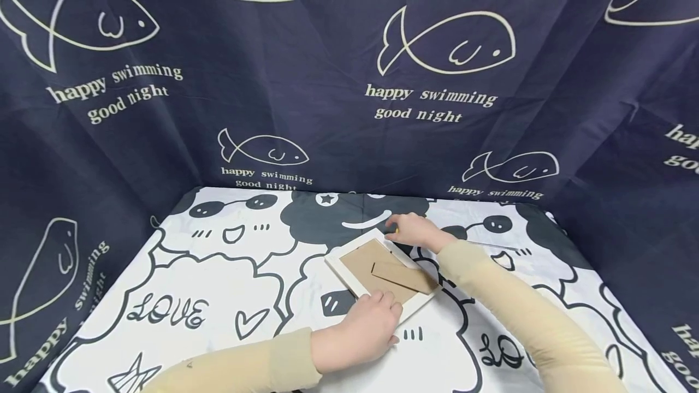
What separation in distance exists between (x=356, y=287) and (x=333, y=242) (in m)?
0.130

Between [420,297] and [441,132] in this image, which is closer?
[420,297]

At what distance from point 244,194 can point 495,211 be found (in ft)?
2.249

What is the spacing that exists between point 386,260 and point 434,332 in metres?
0.163

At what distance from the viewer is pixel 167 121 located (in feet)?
2.008

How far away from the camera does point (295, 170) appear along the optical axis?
0.691 metres

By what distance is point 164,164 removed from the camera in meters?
0.632

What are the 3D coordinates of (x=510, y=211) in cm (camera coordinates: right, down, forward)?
(45.5, 4.7, 69.9)

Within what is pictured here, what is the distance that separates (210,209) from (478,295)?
2.050 ft

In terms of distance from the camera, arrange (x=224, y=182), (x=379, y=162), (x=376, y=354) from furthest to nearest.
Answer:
(x=224, y=182) → (x=379, y=162) → (x=376, y=354)

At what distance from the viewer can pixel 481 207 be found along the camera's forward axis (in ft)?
2.328

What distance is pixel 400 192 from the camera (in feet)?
2.405

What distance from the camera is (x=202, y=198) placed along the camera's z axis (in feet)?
2.261

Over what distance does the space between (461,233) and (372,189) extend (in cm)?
26.3

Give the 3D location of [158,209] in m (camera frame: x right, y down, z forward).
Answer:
(-0.465, 0.036, 0.647)

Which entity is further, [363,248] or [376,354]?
[363,248]

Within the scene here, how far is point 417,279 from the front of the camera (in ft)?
1.664

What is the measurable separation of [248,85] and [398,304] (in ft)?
1.773

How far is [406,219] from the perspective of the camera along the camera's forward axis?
0.521 metres

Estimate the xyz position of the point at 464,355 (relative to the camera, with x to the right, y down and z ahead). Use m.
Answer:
(0.204, 0.299, 0.433)

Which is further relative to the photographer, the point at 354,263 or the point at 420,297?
the point at 354,263

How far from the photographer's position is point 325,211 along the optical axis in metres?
0.670

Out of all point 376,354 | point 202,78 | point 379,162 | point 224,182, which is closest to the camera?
point 376,354
